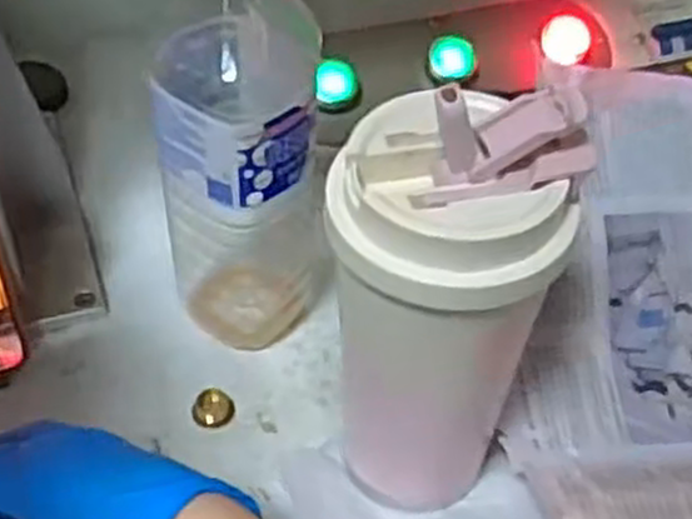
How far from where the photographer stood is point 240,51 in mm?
403

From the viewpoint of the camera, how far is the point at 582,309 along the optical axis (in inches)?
18.85

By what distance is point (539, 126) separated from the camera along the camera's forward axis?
1.073 feet

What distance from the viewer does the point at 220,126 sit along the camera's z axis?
406 mm

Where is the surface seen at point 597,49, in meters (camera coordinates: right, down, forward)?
(0.157, -0.127, 0.624)

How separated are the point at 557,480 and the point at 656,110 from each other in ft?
0.672

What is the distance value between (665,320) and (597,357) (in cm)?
4.2

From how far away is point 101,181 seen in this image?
2.021ft

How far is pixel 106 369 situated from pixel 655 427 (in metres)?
0.277

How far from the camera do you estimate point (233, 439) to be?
47.2cm

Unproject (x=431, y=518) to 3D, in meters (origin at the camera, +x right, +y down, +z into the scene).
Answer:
(0.039, 0.120, 0.435)

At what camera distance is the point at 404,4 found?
1.951ft

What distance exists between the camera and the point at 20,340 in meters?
0.485

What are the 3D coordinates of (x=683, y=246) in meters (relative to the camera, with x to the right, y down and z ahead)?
(0.173, -0.005, 0.496)

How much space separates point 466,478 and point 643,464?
0.083m

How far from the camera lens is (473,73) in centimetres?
60.2
